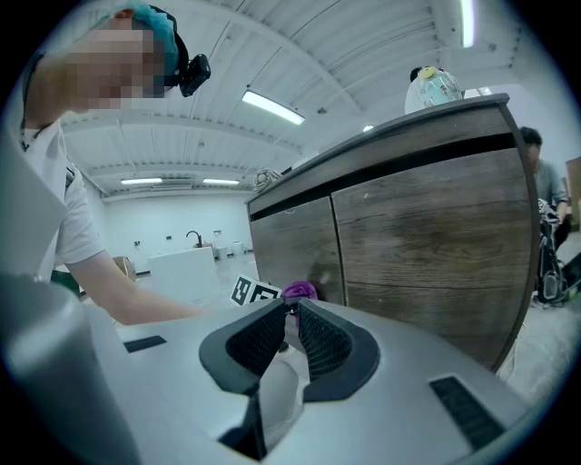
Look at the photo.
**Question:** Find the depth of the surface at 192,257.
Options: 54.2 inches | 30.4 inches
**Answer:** 54.2 inches

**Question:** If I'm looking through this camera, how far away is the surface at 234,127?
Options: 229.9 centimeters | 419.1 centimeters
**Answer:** 229.9 centimeters

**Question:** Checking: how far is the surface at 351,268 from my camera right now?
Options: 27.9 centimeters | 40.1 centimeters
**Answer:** 27.9 centimeters

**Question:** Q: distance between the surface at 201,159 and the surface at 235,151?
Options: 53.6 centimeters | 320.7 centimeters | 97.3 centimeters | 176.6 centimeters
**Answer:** 97.3 centimeters

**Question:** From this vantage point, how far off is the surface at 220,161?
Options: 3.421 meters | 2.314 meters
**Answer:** 3.421 meters

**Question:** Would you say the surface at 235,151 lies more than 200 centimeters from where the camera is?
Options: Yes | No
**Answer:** Yes

